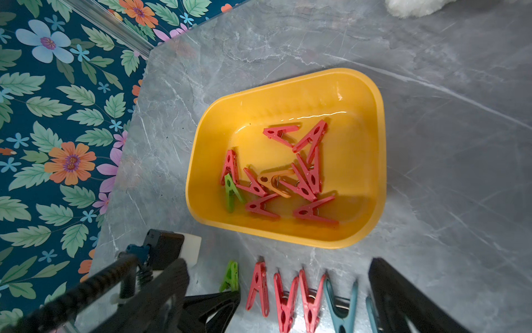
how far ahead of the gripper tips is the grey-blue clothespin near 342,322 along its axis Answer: 3.8 cm
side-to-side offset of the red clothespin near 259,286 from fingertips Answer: Left: 1.9 cm
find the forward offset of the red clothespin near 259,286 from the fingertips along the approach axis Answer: 8.4 cm
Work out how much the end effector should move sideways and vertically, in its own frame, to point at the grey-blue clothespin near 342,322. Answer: Right: 6.8 cm; down: 12.8 cm
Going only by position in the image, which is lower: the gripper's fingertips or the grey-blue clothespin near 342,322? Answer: The grey-blue clothespin near 342,322
